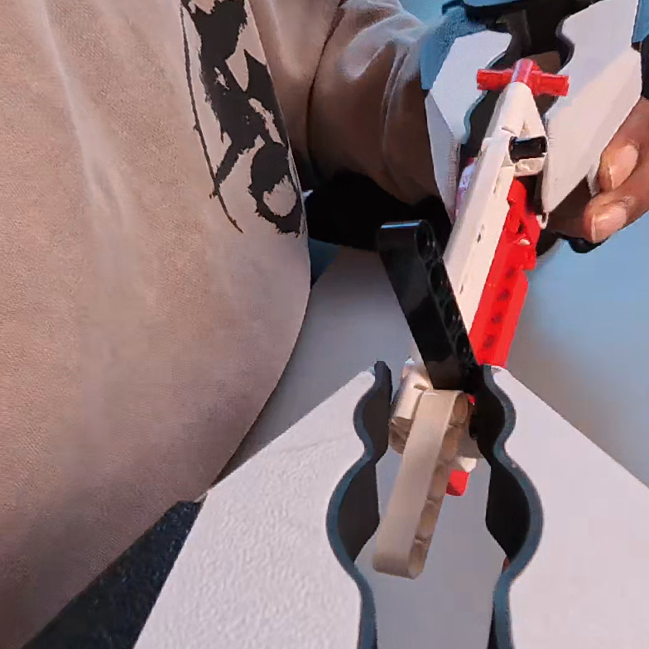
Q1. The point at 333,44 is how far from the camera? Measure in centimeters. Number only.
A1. 47

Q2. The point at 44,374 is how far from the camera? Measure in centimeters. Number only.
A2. 25

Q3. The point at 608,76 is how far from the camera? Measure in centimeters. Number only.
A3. 21

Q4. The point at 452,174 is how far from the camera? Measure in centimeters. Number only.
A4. 21

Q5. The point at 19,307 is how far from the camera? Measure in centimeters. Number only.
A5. 25

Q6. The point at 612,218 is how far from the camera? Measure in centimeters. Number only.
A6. 23

